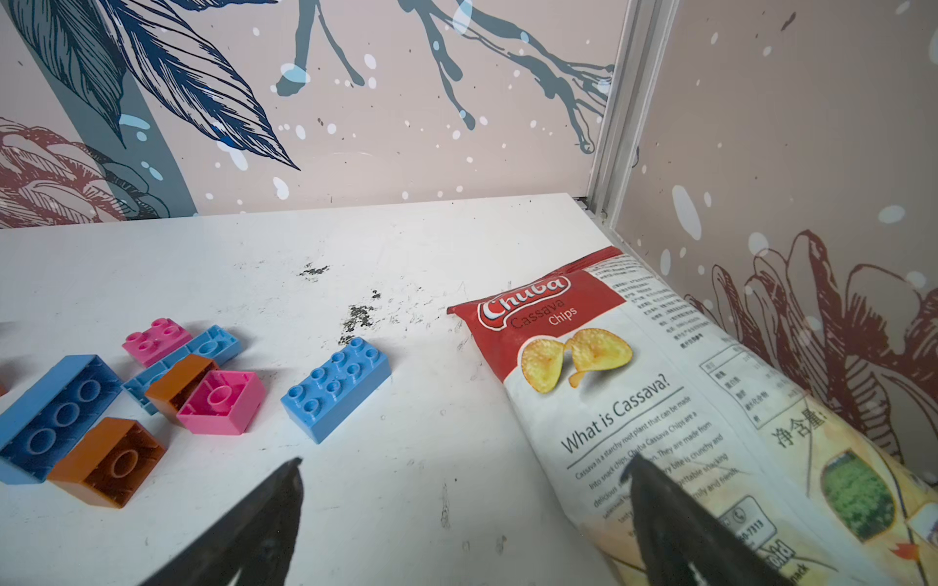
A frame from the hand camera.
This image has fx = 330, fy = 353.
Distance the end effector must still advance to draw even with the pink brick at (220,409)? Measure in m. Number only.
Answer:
0.091
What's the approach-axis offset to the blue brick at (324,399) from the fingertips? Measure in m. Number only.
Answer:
0.095
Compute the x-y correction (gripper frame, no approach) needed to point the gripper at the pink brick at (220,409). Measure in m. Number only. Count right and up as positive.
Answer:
-0.152, -0.069
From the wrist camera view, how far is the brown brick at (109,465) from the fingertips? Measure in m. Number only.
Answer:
0.207
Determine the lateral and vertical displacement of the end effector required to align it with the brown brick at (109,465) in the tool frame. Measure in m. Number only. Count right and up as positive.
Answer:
-0.187, -0.069
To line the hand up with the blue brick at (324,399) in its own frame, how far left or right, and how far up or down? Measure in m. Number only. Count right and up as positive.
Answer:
-0.088, -0.065
